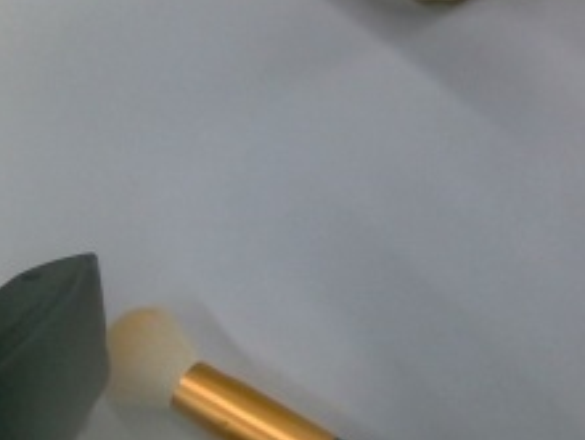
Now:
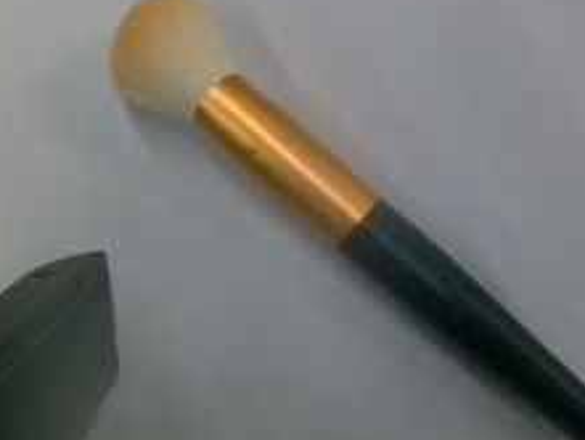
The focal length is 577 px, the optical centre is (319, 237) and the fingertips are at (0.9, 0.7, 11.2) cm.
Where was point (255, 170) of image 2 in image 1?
out of view
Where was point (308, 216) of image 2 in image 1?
out of view
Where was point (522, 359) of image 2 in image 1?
out of view
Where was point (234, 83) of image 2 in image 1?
[199, 370]
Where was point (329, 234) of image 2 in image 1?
out of view
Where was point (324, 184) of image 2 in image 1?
[288, 438]
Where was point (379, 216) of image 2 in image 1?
out of view
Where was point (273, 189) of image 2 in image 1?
out of view
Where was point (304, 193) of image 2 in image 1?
out of view
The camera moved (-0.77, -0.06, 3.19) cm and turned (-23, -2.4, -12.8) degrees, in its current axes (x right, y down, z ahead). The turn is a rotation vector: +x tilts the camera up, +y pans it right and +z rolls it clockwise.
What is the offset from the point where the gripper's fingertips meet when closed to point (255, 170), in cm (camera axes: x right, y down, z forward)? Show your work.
In image 1: out of view, so can't triangulate
Depth by eye ~ 14.0 cm
Right of the camera = (x - centre x) * depth / focal length = (255 - 319) * 14.0 / 577 = -1.6 cm
Down from the camera = (y - centre y) * depth / focal length = (170 - 237) * 14.0 / 577 = -1.6 cm
Offset = (right, down, depth) - fingertips = (-1.6, -1.6, 14.0) - (0.9, 0.7, 11.2) = (-2.5, -2.3, 2.8) cm
Between the fingers? no
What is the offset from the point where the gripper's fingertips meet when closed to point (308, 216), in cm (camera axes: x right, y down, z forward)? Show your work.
In image 1: out of view, so can't triangulate
Depth by eye ~ 14.0 cm
Right of the camera = (x - centre x) * depth / focal length = (308 - 319) * 14.0 / 577 = -0.3 cm
Down from the camera = (y - centre y) * depth / focal length = (216 - 237) * 14.0 / 577 = -0.5 cm
Offset = (right, down, depth) - fingertips = (-0.3, -0.5, 14.0) - (0.9, 0.7, 11.2) = (-1.2, -1.2, 2.8) cm
Between the fingers? no
